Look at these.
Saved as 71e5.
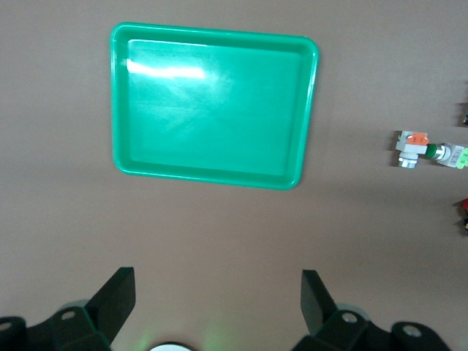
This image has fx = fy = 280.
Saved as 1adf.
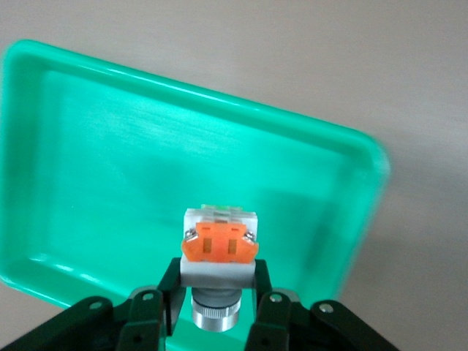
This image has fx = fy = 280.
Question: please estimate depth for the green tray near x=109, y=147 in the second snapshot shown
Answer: I'd say 10.7 inches.

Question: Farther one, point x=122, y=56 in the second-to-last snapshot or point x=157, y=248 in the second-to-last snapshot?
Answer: Point x=157, y=248 in the second-to-last snapshot lies farther out.

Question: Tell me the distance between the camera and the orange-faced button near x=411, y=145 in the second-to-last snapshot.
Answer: Looks like 18.6 inches.

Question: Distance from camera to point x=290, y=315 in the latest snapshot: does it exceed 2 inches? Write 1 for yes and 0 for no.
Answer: 1

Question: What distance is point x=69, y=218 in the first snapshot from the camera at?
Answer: 22.7 inches.

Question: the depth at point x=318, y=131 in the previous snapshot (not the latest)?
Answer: 19.7 inches.

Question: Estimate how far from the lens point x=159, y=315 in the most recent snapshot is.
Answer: Close to 4.0 inches.

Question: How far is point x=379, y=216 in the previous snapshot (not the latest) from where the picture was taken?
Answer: I'd say 21.3 inches.

